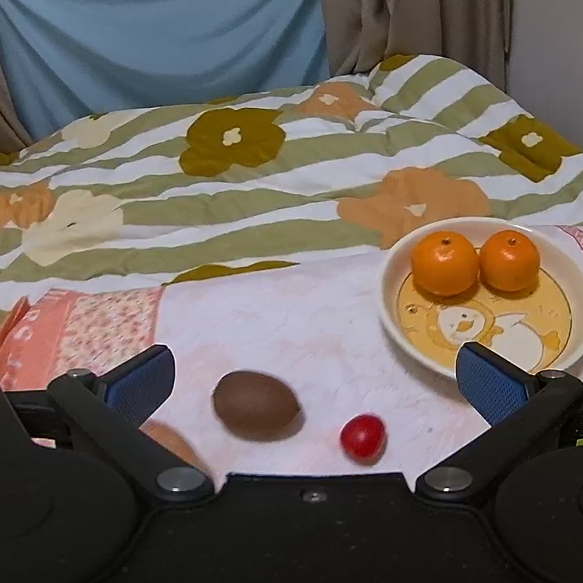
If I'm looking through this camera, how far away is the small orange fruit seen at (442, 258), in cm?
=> about 37.8 centimeters
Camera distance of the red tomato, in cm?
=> about 28.8 centimeters
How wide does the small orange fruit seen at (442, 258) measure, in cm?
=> about 5.8 centimeters
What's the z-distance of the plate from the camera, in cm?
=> about 35.7 centimeters
